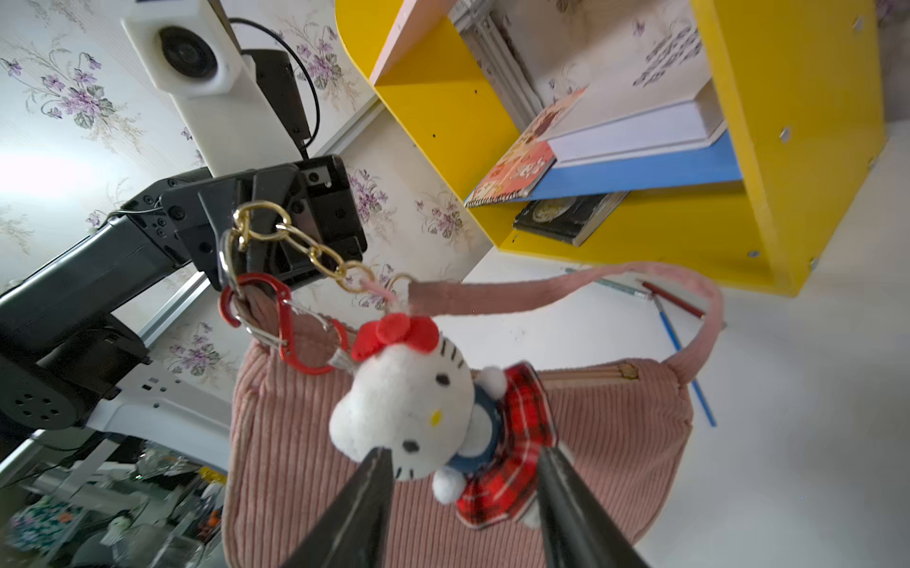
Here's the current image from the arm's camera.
[request] The pink bag at pixel column 279, row 427: nearer than 12cm to the end effector's fingertips? Write 1 for yes and 0 for no.
[reply] 1
[request] Which ways, and how much each, should the gripper shift so its fingertips land on the red clasp at pixel column 282, row 341? Tell me briefly.
[reply] Roughly 7.2cm to the left, 1.0cm up and 4.3cm forward.
[request] How far ahead of the fingertips, along the gripper's axis, is the thin blue stick at pixel column 671, row 332? Tell me briefly.
[reply] 22.5cm in the pointing direction.
[request] Where's the thin blue stick at pixel column 671, row 332 relative to the claw, left or right? Tell me briefly.
[reply] Right, I think.
